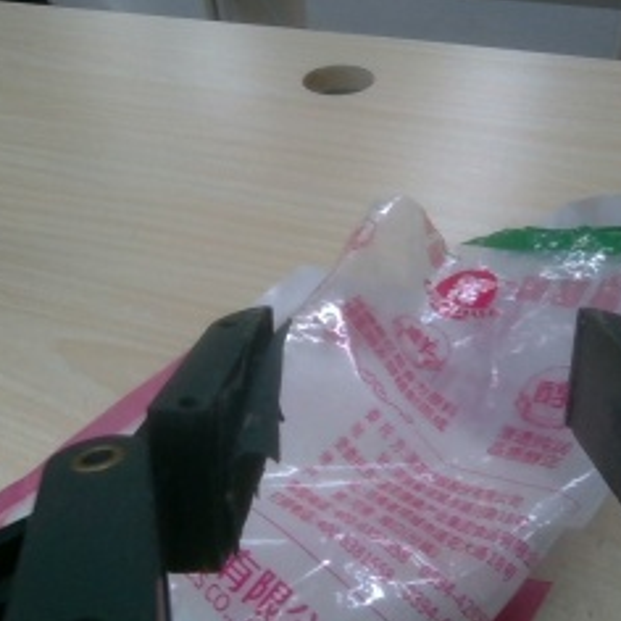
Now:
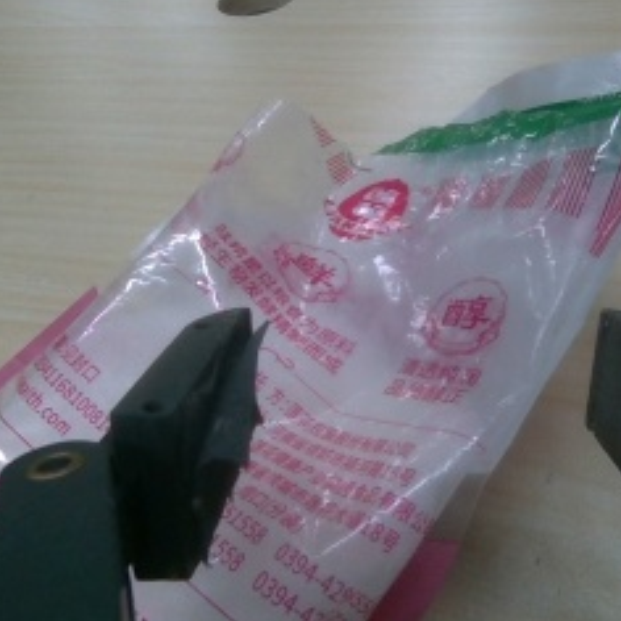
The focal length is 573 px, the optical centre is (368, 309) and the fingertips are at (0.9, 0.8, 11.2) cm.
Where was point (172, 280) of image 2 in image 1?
[321, 339]
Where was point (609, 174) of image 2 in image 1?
out of view
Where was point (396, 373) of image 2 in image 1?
[496, 437]
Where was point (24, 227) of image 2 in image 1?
[128, 262]
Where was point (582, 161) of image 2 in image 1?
out of view
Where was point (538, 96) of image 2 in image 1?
[614, 218]
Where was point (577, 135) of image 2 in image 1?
out of view
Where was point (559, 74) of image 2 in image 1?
out of view
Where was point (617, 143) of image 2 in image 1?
out of view
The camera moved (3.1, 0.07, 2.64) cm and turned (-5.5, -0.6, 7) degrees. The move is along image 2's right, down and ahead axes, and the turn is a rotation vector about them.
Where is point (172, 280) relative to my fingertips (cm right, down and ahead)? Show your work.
Match in image 1: (321, 339)
Lens distortion: small
Without the rotation = (321, 339) rotated by (5.5, 0.6, -7) degrees = (328, 289)
Parallax in x = 328 − 172 = 156 px
Pixels from centre = 328 − 368 = -40 px
Depth = (focal length × move right − pixels from centre × move ahead) ÷ parallax = (573 × 3.1 − (-40) × 2.64) ÷ 156 = (1776.3 − (-105.6)) ÷ 156 = 1881.9 ÷ 156 = 12.1 cm
Right of the camera = (x − centre x) × depth ÷ focal length = (172 − 368) × 12.1 ÷ 573 = -4.1 cm
Down from the camera = (y − centre y) × depth ÷ focal length = (280 − 309) × 12.1 ÷ 573 = -0.6 cm
Offset = (right, down, depth) − fingertips = (-4.1, -0.6, 12.1) − (0.9, 0.8, 11.2) = (-5.0, -1.4, 0.9) cm
Between the fingers? no
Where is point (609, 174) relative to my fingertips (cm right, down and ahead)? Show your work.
Match in image 1: out of view, so can't triangulate
Estimated depth ≈ 12.9 cm
Right of the camera = (x − centre x) × depth ÷ focal length = (609 − 368) × 12.9 ÷ 573 = 5.4 cm
Down from the camera = (y − centre y) × depth ÷ focal length = (174 − 309) × 12.9 ÷ 573 = -3.0 cm
Offset = (right, down, depth) − fingertips = (5.4, -3.0, 12.9) − (0.9, 0.8, 11.2) = (4.5, -3.8, 1.7) cm
Between the fingers? no
